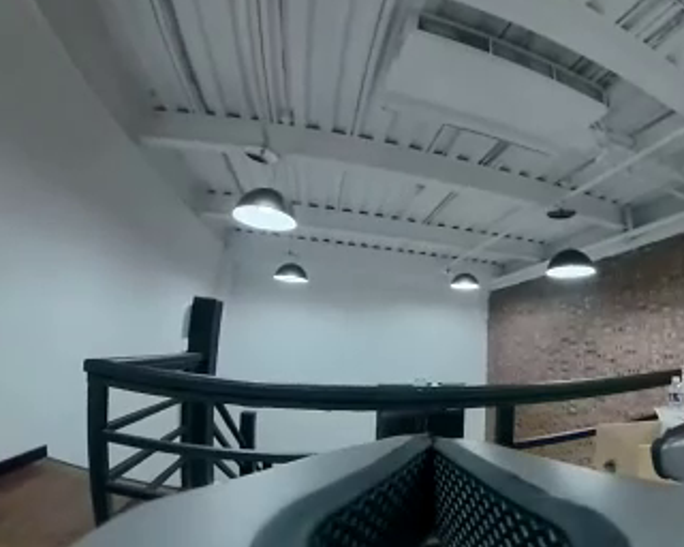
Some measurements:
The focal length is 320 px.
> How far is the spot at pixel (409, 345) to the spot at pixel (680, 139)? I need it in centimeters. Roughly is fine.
About 513 cm apart.
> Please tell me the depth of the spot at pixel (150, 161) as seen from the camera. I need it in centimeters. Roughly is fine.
That's 313 cm.
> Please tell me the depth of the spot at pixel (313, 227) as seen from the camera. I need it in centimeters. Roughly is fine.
I'd say 477 cm.
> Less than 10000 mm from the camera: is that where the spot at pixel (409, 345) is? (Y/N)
Y.
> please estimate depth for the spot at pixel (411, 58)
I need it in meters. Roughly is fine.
I'd say 1.62 m.
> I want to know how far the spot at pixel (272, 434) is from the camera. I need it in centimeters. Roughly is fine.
Approximately 530 cm.
